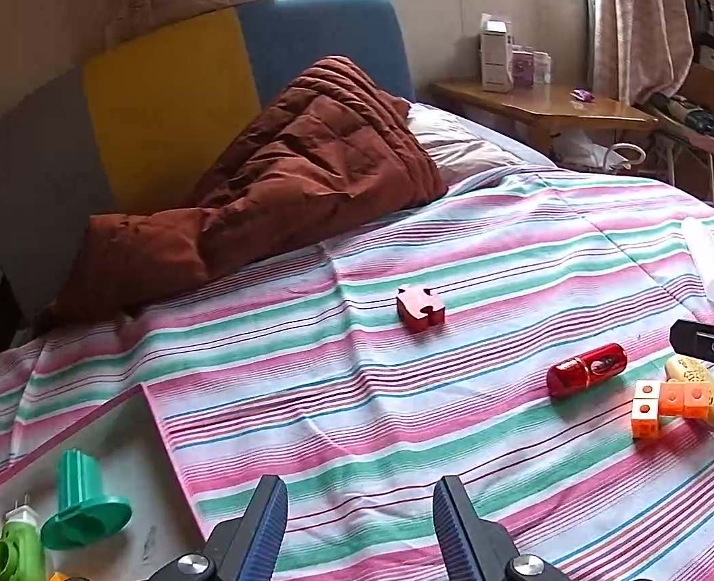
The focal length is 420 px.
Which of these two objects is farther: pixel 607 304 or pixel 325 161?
pixel 325 161

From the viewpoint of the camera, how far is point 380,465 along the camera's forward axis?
0.767 ft

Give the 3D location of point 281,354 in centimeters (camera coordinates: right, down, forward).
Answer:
(-6.1, 5.0, 32.7)

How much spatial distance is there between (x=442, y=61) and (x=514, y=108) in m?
0.464

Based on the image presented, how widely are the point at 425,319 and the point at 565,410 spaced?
131 mm

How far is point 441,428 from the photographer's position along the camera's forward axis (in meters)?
0.257

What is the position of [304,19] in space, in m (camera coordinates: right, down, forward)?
(-0.118, -0.644, 0.817)

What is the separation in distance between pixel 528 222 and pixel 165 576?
1.566 ft

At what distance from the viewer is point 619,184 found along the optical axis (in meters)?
0.551

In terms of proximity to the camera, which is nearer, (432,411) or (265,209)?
(432,411)

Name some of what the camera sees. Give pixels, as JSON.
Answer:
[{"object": "pink-rimmed tray", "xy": [153, 443]}]

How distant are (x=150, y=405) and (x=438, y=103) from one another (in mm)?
1237

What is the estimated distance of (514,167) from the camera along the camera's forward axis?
0.573 m

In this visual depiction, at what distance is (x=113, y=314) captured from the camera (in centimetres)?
40.3

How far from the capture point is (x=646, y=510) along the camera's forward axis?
0.181 m

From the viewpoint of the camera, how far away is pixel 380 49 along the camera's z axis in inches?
34.90

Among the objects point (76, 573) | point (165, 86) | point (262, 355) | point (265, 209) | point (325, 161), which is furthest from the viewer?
point (165, 86)

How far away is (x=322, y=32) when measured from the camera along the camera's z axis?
836 mm
